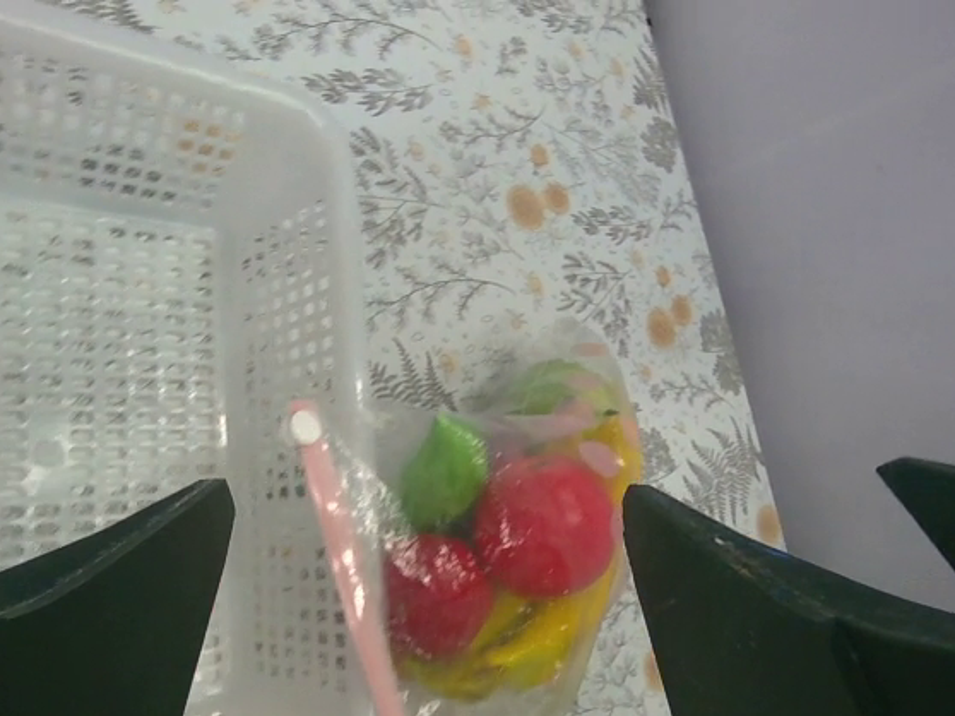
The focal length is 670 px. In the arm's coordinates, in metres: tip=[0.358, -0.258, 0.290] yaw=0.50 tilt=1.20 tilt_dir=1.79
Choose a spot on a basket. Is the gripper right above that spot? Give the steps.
Basket: pixel (130, 244)
Spot straight below the gripper: (153, 542)
Offset right in the picture ≈ -0.029 m
Offset up in the picture ≈ 0.163 m
Picture right, in the arm's axes = (cos(yaw), sin(yaw)) = (cos(0.50), sin(0.50)) = (0.878, 0.479)
Picture up, in the arm's axes = (-sin(yaw), cos(yaw)) = (-0.479, 0.878)
Move = offset right × picture right + offset up × picture up = -0.029 × (0.878, 0.479) + 0.163 × (-0.479, 0.878) = (-0.104, 0.129) m
Goal = tip + move = (0.358, -0.258) + (-0.104, 0.129) = (0.254, -0.129) m
Length of the move = √((-0.104)² + 0.129²) = 0.166 m
Lined up (within 0.02 m)? 0.166 ≥ 0.02, so no
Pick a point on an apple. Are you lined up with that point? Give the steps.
Apple: pixel (545, 513)
Spot straight below the gripper: (153, 542)
Offset right in the picture ≈ 0.158 m
Offset up in the picture ≈ 0.014 m
Picture right, in the arm's axes = (cos(yaw), sin(yaw)) = (cos(0.50), sin(0.50)) = (0.878, 0.479)
Picture up, in the arm's axes = (-sin(yaw), cos(yaw)) = (-0.479, 0.878)
Move = offset right × picture right + offset up × picture up = 0.158 × (0.878, 0.479) + 0.014 × (-0.479, 0.878) = (0.132, 0.088) m
Goal = tip + move = (0.358, -0.258) + (0.132, 0.088) = (0.490, -0.170) m
Length of the move = √(0.132² + 0.088²) = 0.159 m
Lined up (within 0.02 m)? 0.159 ≥ 0.02, so no
